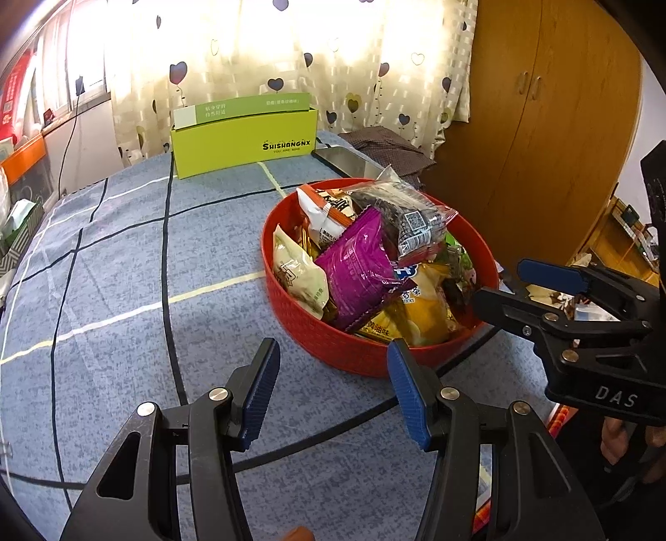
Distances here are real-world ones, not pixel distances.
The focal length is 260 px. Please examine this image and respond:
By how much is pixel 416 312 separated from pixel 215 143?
0.413 metres

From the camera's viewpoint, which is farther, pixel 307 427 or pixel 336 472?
pixel 307 427

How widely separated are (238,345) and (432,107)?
1005 mm

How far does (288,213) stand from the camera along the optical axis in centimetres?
24.5

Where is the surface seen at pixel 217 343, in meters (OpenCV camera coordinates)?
(-0.092, 0.051, 0.189)

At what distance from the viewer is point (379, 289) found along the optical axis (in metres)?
0.139

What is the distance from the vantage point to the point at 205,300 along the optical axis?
0.213 meters

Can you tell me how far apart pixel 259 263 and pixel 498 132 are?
3.156 ft

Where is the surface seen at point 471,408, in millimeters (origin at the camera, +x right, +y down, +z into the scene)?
(43, 40, 63)

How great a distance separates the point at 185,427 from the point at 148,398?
13.7cm

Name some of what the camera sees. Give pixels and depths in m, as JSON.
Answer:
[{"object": "green box", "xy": [246, 142], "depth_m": 0.390}, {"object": "red basket", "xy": [316, 337], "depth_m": 0.163}]

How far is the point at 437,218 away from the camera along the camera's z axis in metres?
0.183

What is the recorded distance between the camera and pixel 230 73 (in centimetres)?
51.4

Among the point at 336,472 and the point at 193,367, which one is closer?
the point at 336,472

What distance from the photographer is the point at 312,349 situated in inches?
7.17

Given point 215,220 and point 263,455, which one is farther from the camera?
point 215,220

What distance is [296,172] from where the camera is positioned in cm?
40.0

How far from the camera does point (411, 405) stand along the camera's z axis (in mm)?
77
